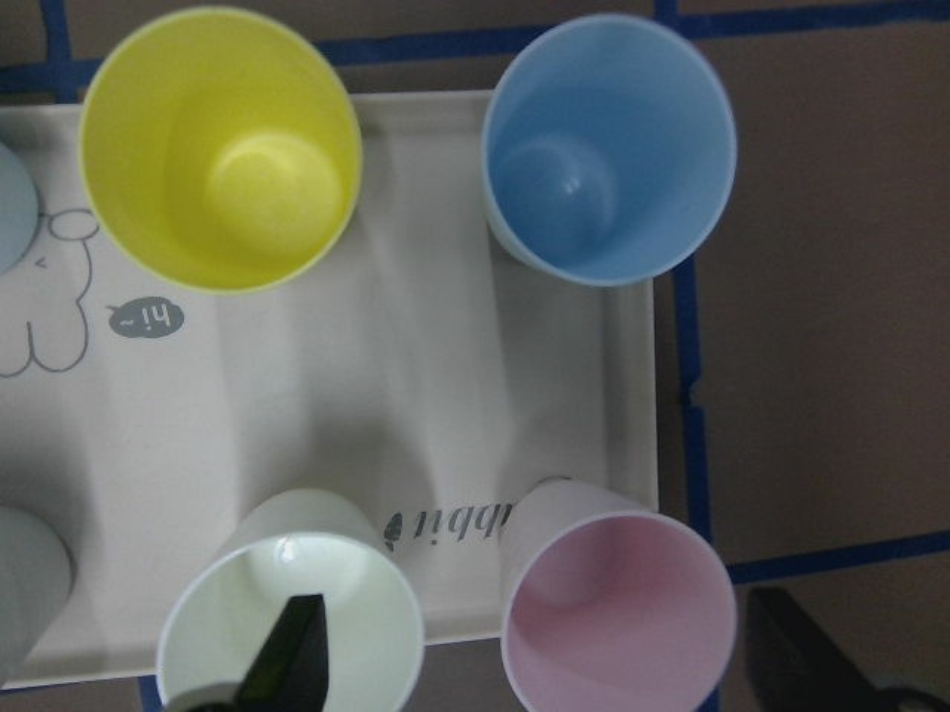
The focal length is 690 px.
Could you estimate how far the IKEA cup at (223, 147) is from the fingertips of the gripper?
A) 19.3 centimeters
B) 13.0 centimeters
A) 19.3 centimeters
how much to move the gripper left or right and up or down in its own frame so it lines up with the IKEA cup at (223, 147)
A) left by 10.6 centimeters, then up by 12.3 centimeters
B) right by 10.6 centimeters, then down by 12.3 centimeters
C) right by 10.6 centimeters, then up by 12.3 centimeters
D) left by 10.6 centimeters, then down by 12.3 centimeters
A) left by 10.6 centimeters, then up by 12.3 centimeters
